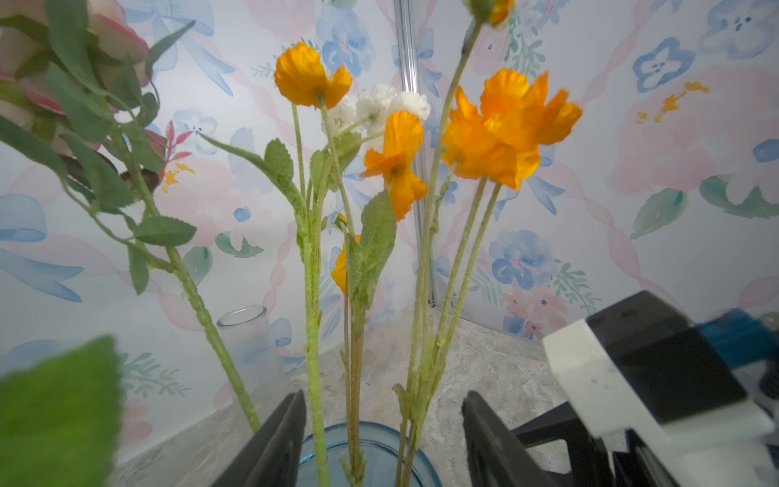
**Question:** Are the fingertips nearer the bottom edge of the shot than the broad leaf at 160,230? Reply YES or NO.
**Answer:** YES.

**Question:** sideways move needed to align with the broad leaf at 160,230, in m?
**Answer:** Just about 0.114 meters left.

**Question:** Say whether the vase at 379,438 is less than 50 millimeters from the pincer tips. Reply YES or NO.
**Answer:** NO

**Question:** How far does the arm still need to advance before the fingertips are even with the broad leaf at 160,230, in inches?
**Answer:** Looks like 2.8 inches.

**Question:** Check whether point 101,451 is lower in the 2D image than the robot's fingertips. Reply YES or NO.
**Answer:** YES.

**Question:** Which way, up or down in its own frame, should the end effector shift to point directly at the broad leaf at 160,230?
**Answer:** Move the gripper up.

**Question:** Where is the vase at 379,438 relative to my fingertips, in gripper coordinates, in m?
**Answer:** Go 0.001 meters left, 0.079 meters down and 0.037 meters forward.

